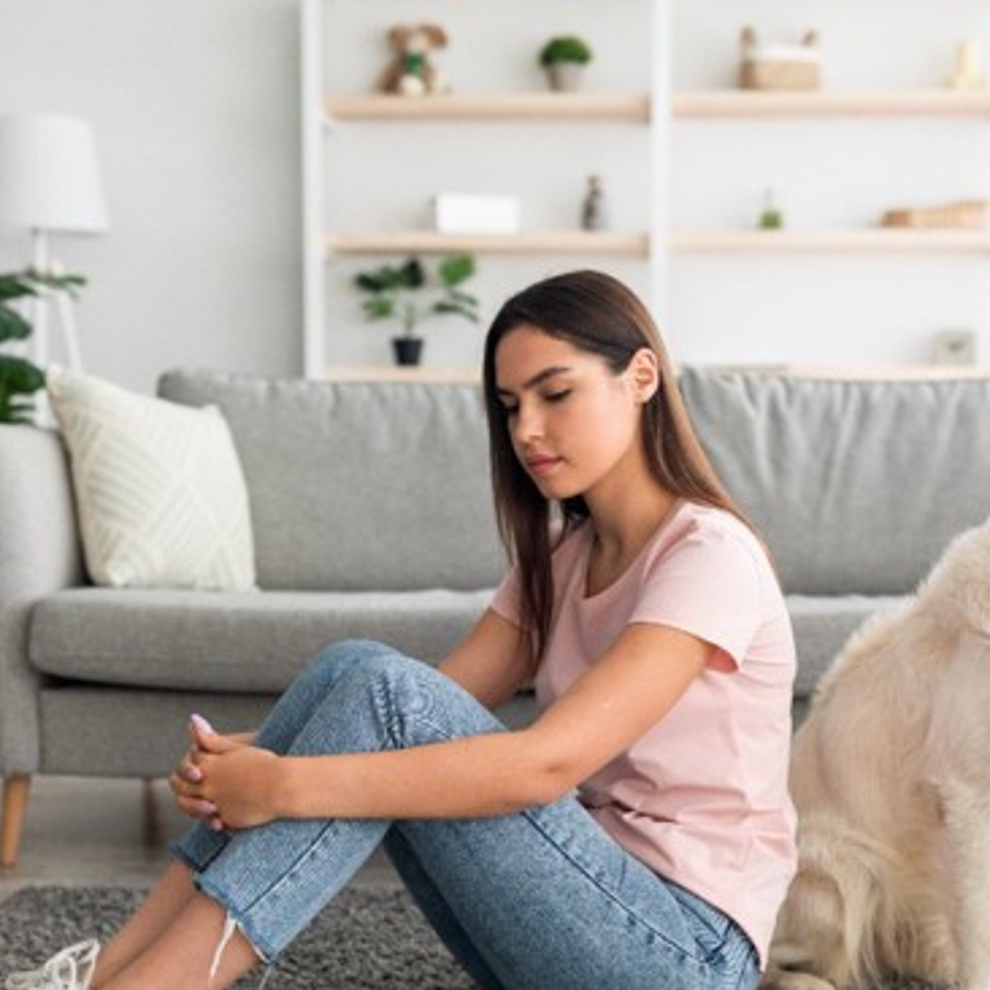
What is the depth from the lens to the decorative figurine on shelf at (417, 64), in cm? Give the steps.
Opposite edges: (413, 23), (413, 97)
Real span across the view ~ 24.4 cm
Apparent span = 97 - 23 = 74 px
Focal length ~ 1700 px
Depth = focal length * real span / apparent span = 1700 * 24.4 / 74 = 560.5 cm
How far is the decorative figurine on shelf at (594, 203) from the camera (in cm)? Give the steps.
Opposite edges: (592, 173), (592, 232)
Real span across the view ~ 19.7 cm
Apparent span = 232 - 173 = 59 px
Depth = focal length * real span / apparent span = 1700 * 19.7 / 59 = 567.6 cm
